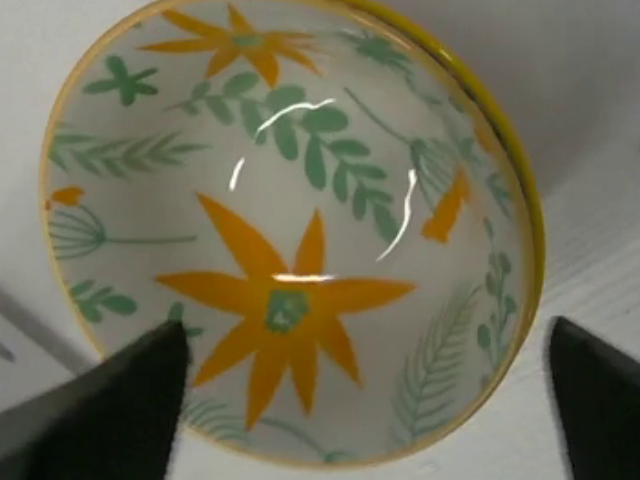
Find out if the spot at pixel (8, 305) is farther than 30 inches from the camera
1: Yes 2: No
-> 2
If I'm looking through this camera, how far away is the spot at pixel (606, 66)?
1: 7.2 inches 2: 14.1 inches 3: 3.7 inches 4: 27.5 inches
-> 1
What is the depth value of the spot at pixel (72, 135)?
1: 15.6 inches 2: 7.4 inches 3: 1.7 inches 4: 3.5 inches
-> 2
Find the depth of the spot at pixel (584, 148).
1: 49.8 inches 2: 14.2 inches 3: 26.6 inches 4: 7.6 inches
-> 4
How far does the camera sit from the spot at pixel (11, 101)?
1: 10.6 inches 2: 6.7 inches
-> 1
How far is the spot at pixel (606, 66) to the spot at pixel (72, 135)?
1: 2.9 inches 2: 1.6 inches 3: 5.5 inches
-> 3
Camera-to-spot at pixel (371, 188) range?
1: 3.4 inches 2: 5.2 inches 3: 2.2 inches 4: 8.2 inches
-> 4
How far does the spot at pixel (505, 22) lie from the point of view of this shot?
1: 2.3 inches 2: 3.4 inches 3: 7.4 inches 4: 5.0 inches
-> 3
